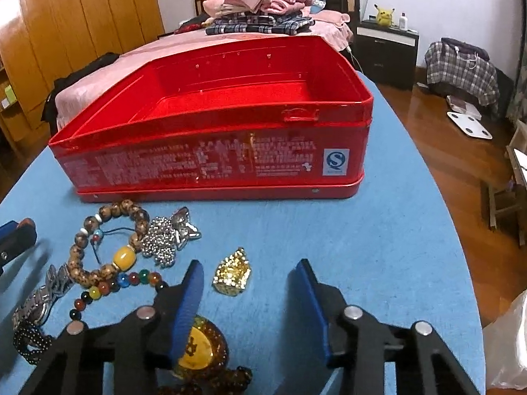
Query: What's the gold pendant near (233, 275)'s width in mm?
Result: 19 mm wide.
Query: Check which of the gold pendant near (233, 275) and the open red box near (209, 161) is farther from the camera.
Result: Farther: the open red box
